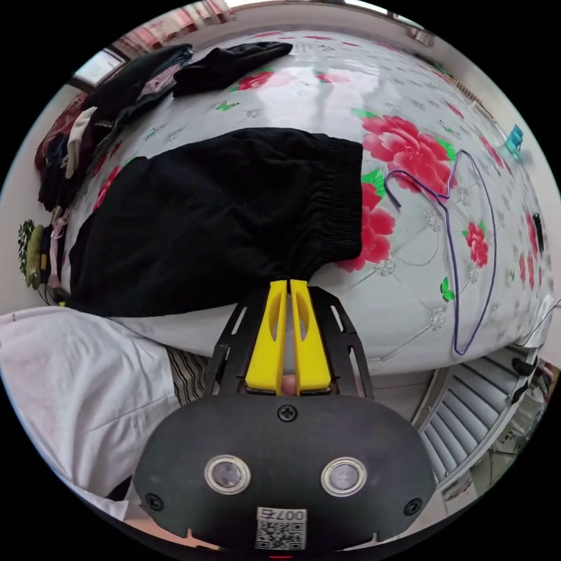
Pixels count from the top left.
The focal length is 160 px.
What's the depth to the spot at (416, 193)? A rough figure will do.
6 inches
What's the depth to the spot at (412, 259)? A rough figure will do.
7 inches
What's the depth to the spot at (227, 182)? A rough figure will do.
7 inches
